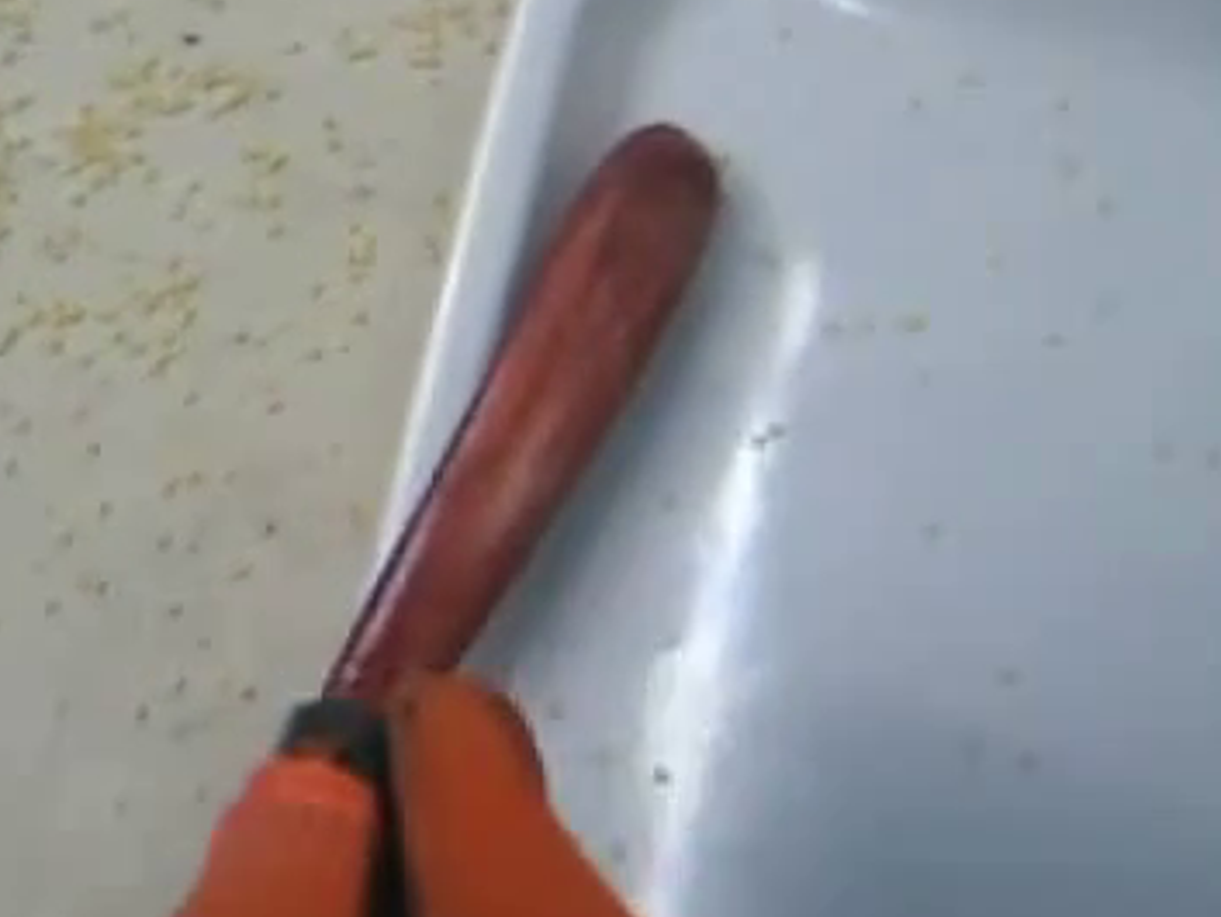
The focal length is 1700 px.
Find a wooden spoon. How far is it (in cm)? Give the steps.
Location: (620, 268)
Edge pixels: (474, 397), (591, 458)
Apparent size = √((591 - 474)² + (458 - 397)²) = 132 px
Physical size ≈ 1.4 cm
Distance from the camera = focal length × physical size / apparent size = 1700 × 1.4 / 132 = 18.0 cm
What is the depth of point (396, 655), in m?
0.177
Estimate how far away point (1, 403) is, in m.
0.183
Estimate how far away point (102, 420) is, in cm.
18.4
